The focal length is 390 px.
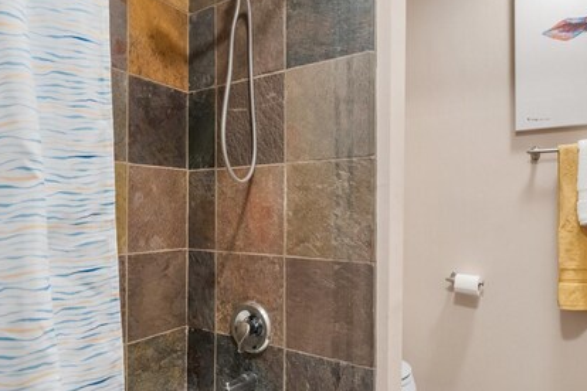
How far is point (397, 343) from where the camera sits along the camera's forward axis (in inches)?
41.8

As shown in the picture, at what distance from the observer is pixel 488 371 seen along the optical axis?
202 centimetres

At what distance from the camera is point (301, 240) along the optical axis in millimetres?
1136

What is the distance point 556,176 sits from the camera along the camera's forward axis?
1904 mm

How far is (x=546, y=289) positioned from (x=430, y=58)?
1335mm

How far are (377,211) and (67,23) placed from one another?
79 centimetres

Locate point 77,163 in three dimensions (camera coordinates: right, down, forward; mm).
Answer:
(-264, -38, 472)

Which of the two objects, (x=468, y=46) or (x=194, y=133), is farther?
(x=468, y=46)

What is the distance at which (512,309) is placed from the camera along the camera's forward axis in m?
1.97

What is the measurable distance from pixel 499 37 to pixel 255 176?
5.28ft

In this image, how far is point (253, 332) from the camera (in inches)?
46.7

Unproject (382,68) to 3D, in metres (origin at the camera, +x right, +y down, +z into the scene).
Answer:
(0.23, -0.33, 1.06)

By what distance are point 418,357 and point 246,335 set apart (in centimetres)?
144

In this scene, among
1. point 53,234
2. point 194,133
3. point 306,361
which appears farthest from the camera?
point 194,133

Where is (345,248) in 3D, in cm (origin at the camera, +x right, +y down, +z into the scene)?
(14, 15, 107)

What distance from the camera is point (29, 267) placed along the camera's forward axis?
396mm

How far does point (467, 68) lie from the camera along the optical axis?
84.4 inches

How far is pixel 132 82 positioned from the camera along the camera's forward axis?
3.97 feet

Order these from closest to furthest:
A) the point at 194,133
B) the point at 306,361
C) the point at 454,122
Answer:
the point at 306,361 → the point at 194,133 → the point at 454,122

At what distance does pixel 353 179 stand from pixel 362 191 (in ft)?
0.14

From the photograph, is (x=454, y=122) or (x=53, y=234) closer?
(x=53, y=234)

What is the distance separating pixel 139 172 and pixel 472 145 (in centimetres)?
169

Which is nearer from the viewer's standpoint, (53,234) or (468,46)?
(53,234)
